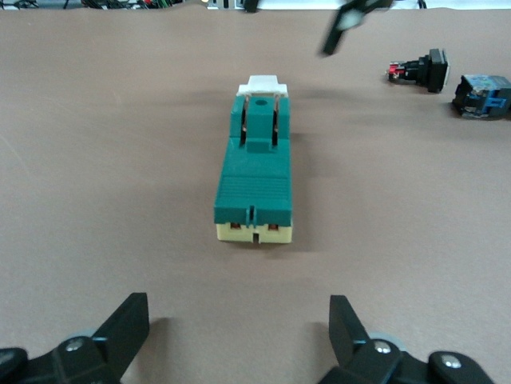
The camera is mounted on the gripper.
Input: Where does the switch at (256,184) sit laterally compared with the fingertips (cm)? Return JSON. Use signs: + is right.
Output: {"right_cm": 1.0}
Input: How far ahead of the fingertips, along the approach axis, is the switch (cm)? Return JSON.
Output: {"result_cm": 2.1}
